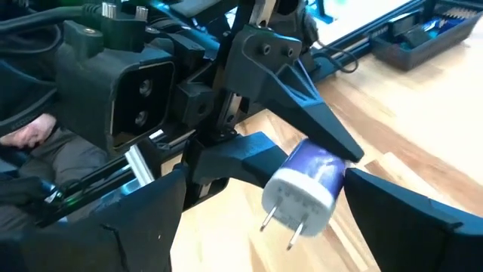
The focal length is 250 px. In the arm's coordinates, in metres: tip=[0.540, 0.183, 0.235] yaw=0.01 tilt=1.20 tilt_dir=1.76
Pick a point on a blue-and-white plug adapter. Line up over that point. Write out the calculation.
Blue-and-white plug adapter: at (303, 189)
Spot straight below the gripper: (270, 178)
Gap right in the picture ~ 0.013 m
Gap up in the picture ~ -0.008 m
Picture right, in the arm's axes = (cos(yaw), sin(yaw)) = (cos(0.01), sin(0.01)) = (1.000, 0.010)
Picture up, in the arm's axes = (-sin(yaw), cos(yaw)) = (-0.010, 1.000)
Move = gap right * picture right + gap up * picture up = 0.013 * (1.000, 0.010) + (-0.008) * (-0.010, 1.000) = (0.013, -0.008) m
Target = tip + move = (0.540, 0.183) + (0.013, -0.008) = (0.553, 0.175) m
Length of the move = sqrt(0.013**2 + (-0.008)**2) = 0.015 m
Already lined up (within 0.02 m)? 0.015 < 0.02, so yes
